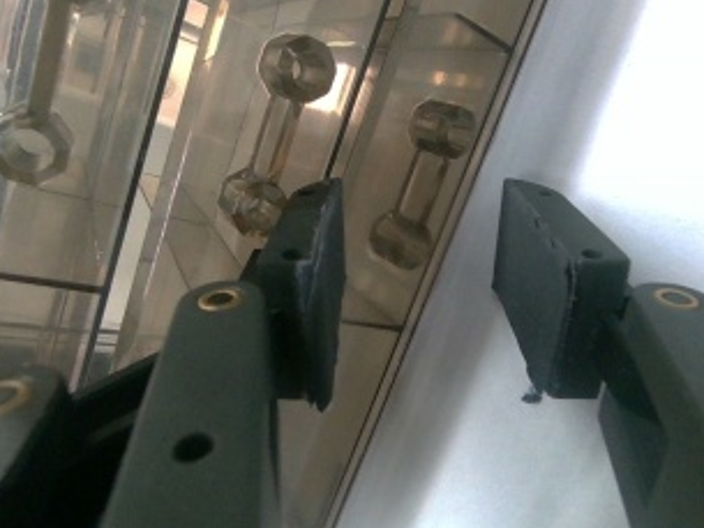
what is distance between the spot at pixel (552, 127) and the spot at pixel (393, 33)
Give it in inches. Approx. 1.5 in.
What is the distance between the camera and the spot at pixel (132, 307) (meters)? Approx. 0.095 m.
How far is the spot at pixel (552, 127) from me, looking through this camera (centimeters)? Approx. 10.4 cm.
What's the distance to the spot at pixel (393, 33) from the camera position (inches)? Approx. 3.8 in.
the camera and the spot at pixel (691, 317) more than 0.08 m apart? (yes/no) No.
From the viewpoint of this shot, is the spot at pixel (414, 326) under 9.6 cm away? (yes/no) No.
